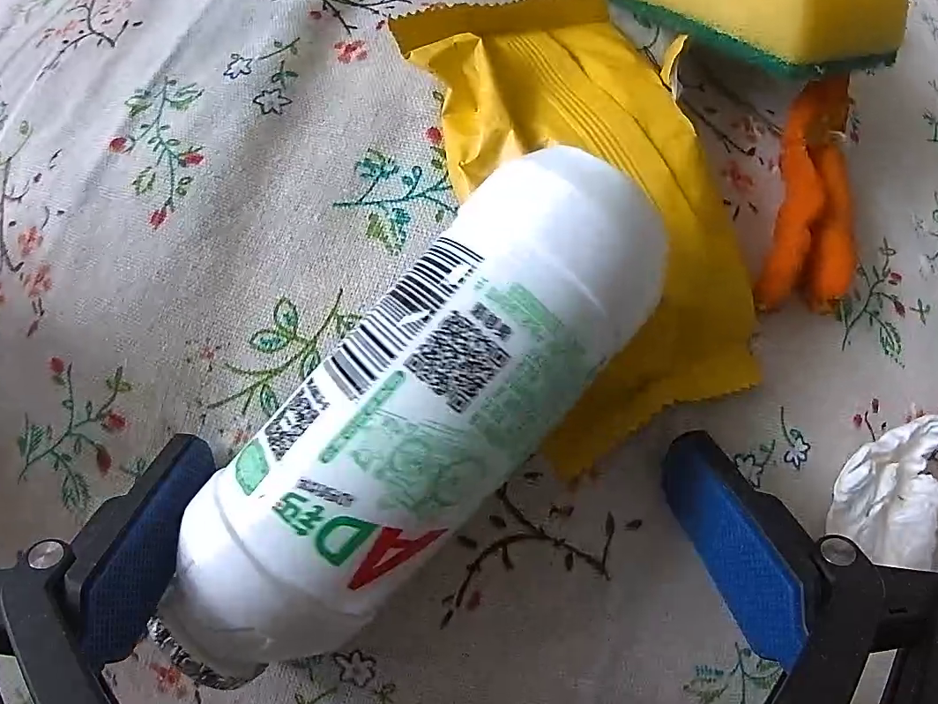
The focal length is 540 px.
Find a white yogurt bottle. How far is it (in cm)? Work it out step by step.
Pixel: (455, 378)
Endpoints: (334, 350), (489, 493)
Size in pixels = √((489 − 334)² + (493 − 350)²) = 211 px
Real size ≈ 3.1 cm
Distance from the camera = focal length × real size ÷ size in pixels = 540 × 3.1 ÷ 211 = 7.9 cm
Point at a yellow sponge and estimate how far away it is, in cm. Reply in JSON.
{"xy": [798, 7], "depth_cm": 8.8}
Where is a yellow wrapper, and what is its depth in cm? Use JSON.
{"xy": [533, 75], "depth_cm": 13.2}
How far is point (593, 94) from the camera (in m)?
0.124
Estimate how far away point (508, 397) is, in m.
0.073
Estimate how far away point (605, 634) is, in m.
0.093
